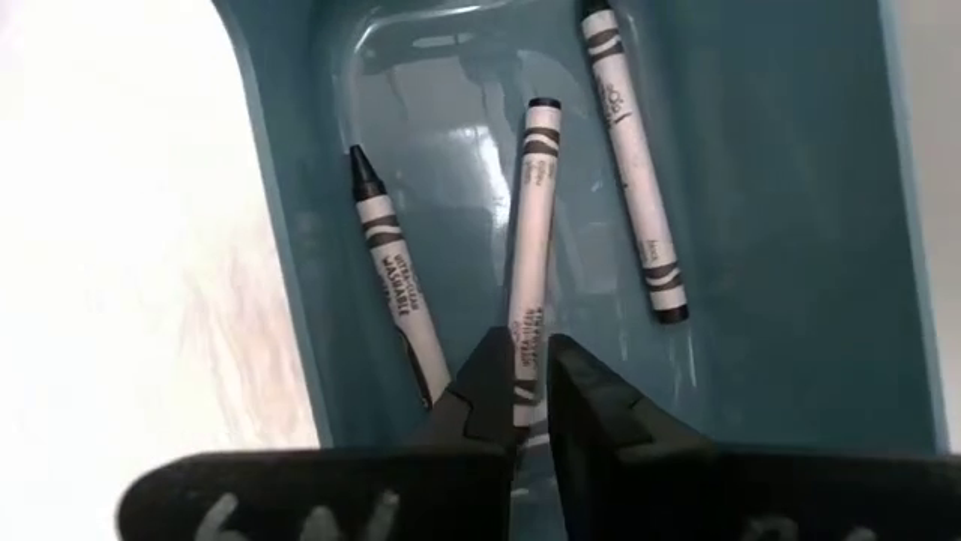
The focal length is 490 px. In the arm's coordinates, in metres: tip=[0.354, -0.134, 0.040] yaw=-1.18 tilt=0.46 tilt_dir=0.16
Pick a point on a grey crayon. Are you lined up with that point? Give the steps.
Grey crayon: at (527, 263)
Where the gripper would land: (521, 349)
Gap right in the image ≈ 0.001 m
Gap up in the image ≈ 0.020 m
Image right, in the arm's axes = (cos(yaw), sin(yaw)) = (cos(-1.18), sin(-1.18)) = (0.381, -0.925)
Image up, in the arm's axes = (-sin(yaw), cos(yaw)) = (0.925, 0.381)
Move = gap right * image right + gap up * image up = 0.001 * (0.381, -0.925) + 0.020 * (0.925, 0.381) = (0.019, 0.007) m
Target = tip + move = (0.354, -0.134) + (0.019, 0.007) = (0.373, -0.127) m
Length of the move = sqrt(0.019^2 + 0.007^2) = 0.02025 m
Lined up (within 0.02 m)? 0.02025 >= 0.02, so no
